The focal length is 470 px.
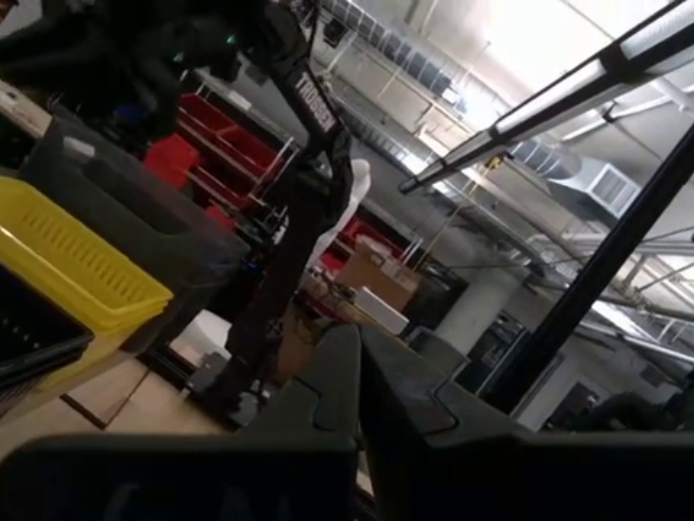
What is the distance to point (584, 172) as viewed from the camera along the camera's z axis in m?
4.254

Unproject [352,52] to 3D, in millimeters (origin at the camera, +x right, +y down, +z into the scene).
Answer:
(46, -2168, 4912)

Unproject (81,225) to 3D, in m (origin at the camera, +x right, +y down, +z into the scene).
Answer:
(-0.209, -0.028, 0.355)

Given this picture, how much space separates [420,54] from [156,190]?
168.13 inches

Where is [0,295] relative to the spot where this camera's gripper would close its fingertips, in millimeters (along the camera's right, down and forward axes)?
(-188, -1, 127)

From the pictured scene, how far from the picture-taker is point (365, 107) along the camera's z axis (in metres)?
5.194

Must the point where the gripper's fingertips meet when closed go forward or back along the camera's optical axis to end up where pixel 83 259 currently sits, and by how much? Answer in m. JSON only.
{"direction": "forward", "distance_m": 0.244}

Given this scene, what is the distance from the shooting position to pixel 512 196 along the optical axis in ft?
16.977

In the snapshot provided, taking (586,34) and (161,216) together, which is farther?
(586,34)

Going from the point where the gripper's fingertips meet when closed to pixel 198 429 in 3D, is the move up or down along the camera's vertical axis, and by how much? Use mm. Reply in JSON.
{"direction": "down", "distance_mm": 236}

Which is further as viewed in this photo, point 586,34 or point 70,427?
point 586,34

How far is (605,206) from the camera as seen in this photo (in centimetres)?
421.7

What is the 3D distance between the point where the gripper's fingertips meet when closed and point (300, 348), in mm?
2630

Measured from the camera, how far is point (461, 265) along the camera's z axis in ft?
17.389

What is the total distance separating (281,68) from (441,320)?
497.8cm

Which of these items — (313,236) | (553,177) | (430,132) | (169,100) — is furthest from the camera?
(430,132)

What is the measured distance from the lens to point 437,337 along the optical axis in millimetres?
3384

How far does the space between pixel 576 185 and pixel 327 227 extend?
4147 mm

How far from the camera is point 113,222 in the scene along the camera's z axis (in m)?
0.382

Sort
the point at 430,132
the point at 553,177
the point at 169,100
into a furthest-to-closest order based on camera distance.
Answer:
the point at 430,132, the point at 553,177, the point at 169,100

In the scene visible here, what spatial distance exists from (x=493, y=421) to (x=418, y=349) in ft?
11.248

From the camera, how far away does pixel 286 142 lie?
5008 mm

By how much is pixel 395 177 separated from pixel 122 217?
500.6 centimetres

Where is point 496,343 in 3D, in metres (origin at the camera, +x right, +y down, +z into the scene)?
(1.639, 0.917, 5.258)

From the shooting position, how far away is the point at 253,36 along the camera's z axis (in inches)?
17.62

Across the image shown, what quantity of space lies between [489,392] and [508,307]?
4757mm

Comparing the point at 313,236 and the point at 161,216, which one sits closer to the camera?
the point at 161,216
